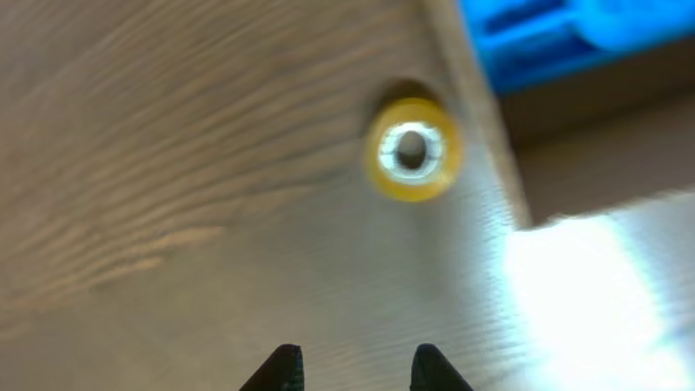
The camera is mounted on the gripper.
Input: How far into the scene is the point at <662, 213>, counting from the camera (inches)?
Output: ~10.0 in
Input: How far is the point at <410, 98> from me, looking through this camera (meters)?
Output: ~0.254 m
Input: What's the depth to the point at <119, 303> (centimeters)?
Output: ~35.7 cm
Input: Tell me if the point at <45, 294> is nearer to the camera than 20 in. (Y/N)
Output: Y
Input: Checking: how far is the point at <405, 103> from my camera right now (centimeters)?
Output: ~24.5 cm
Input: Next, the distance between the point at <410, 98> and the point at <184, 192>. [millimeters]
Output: ~165 mm
